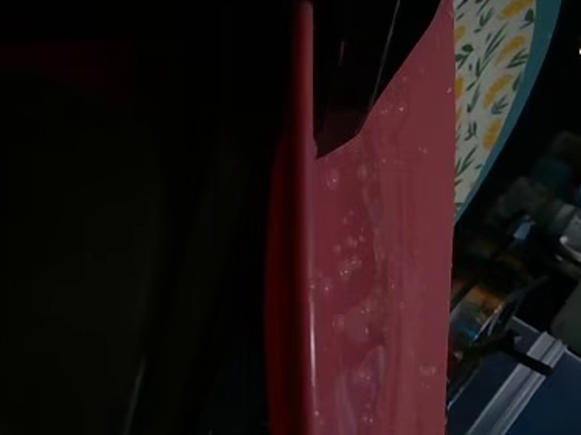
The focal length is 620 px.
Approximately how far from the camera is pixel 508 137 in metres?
0.423

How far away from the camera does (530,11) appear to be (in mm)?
316

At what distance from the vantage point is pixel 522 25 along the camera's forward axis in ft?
1.046

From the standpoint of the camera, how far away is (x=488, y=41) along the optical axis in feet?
0.976

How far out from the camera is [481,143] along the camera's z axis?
378mm

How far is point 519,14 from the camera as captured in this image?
1.009ft

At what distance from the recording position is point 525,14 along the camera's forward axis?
0.315 meters

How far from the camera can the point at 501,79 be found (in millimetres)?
339

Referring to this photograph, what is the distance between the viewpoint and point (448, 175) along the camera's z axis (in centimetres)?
20.5
